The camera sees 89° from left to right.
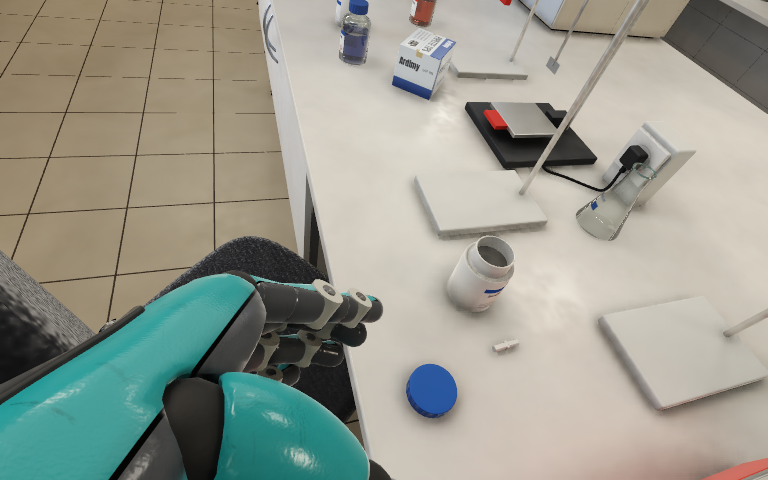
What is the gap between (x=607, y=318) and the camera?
1.933ft

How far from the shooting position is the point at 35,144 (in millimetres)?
1716

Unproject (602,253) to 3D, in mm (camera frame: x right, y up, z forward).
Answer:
(396, -24, 704)

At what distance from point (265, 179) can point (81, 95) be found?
1085 millimetres

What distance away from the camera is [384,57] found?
40.68 inches

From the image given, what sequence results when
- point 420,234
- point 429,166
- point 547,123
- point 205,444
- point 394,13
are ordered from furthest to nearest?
point 394,13 > point 547,123 > point 429,166 > point 420,234 > point 205,444

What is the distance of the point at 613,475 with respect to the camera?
0.464 m

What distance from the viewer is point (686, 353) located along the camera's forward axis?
57.4 cm

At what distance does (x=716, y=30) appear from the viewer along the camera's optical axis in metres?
2.894

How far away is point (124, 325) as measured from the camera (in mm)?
61

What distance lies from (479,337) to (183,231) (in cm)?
139.7

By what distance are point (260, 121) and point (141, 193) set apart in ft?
2.386

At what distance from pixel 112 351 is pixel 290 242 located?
1.614m

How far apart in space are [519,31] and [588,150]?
2.223 feet

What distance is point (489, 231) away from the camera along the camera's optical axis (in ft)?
2.252

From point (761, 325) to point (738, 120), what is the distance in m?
0.851

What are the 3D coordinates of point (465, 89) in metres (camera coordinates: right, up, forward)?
(0.210, 0.387, 1.001)

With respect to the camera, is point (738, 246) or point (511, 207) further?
point (738, 246)

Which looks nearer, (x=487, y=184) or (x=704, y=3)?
(x=487, y=184)

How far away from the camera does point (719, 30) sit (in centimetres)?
287.5

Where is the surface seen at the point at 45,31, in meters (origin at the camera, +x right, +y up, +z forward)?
(-1.977, 1.218, 2.272)

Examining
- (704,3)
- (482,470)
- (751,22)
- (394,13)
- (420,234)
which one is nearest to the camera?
(482,470)
